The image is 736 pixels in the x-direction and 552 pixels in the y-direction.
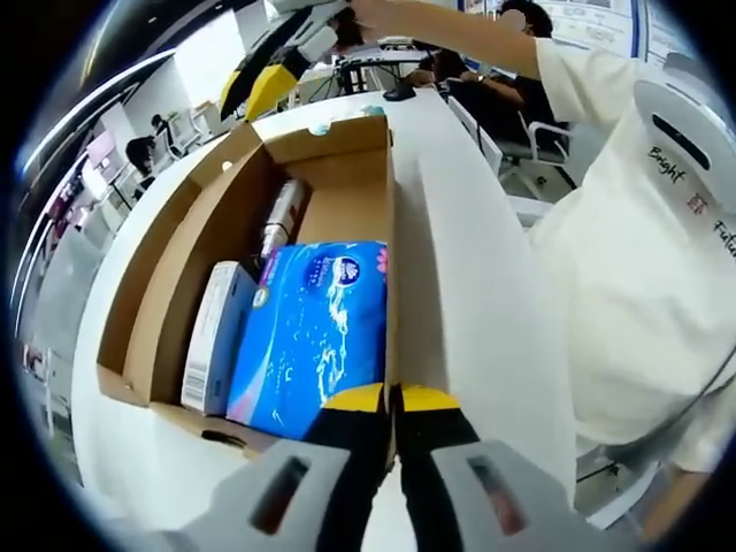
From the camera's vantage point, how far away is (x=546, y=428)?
13.1 centimetres

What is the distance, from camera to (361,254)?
15.7cm

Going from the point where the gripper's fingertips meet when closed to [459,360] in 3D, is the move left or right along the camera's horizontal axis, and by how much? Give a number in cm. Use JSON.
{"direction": "right", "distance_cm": 6.2}

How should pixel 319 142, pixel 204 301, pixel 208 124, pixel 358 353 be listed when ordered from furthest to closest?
pixel 208 124 → pixel 319 142 → pixel 204 301 → pixel 358 353

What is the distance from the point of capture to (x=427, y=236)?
0.245m

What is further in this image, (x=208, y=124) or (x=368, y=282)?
(x=208, y=124)

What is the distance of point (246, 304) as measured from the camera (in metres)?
0.169

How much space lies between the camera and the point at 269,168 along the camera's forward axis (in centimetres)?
24.7

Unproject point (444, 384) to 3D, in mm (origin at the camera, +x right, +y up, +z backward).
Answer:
(46, -80, -168)

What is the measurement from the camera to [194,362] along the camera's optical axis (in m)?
0.120

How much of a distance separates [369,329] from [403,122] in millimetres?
447

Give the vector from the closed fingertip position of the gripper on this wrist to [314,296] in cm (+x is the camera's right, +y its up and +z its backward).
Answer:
(-4.0, 4.1, -1.9)

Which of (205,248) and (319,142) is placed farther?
(319,142)

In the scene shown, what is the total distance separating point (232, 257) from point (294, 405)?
0.152 meters

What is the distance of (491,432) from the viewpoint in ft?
0.461

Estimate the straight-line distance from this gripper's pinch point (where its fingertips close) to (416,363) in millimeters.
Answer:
64

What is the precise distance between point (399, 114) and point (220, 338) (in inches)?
20.84

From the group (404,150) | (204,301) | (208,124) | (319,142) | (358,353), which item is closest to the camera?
(358,353)

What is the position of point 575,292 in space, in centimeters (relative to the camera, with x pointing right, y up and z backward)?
(18.1, -1.2, -17.5)

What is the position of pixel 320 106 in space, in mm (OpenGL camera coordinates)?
(-189, 514, -562)

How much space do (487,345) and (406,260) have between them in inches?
4.28

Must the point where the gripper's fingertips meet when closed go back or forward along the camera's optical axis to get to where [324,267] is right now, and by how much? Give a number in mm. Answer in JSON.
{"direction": "forward", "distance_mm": 29}

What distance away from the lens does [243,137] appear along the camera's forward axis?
0.763 feet

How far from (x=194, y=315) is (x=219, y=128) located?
432.1cm

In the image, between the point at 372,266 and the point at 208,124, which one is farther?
the point at 208,124

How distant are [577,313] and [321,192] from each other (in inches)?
12.64

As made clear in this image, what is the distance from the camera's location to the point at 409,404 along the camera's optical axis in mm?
92
